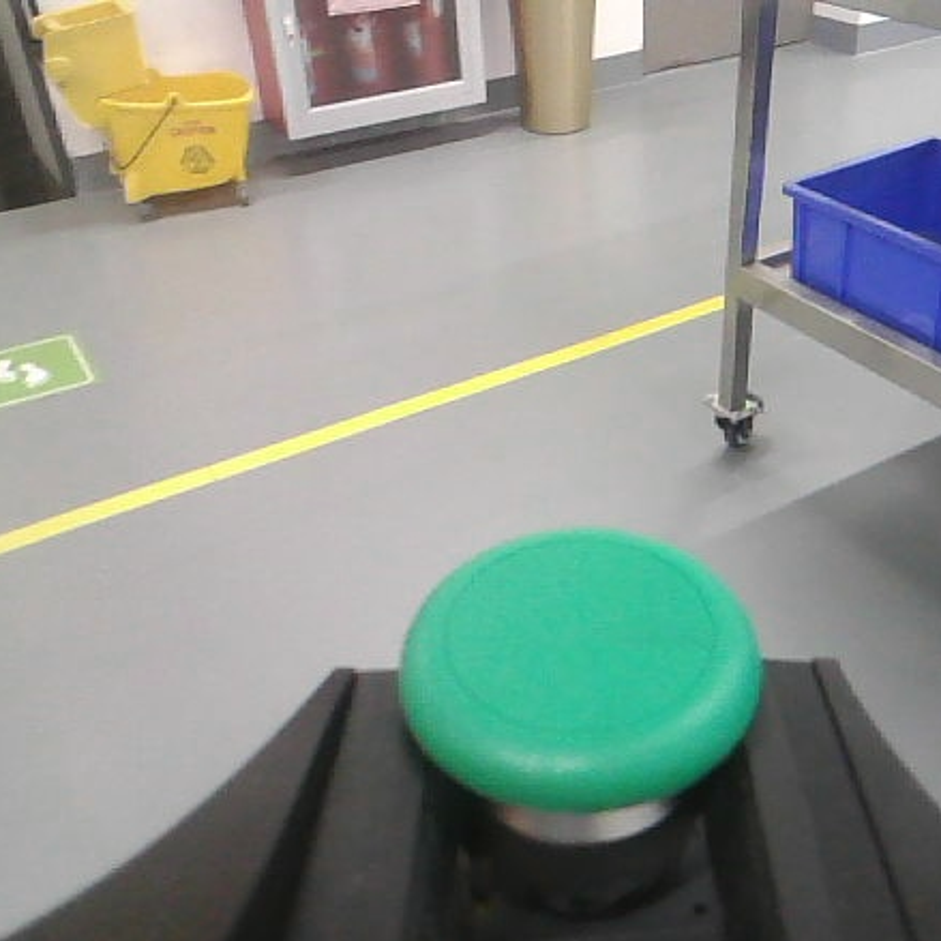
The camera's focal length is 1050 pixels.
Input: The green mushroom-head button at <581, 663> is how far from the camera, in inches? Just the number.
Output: 4
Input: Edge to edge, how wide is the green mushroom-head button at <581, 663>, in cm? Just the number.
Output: 4
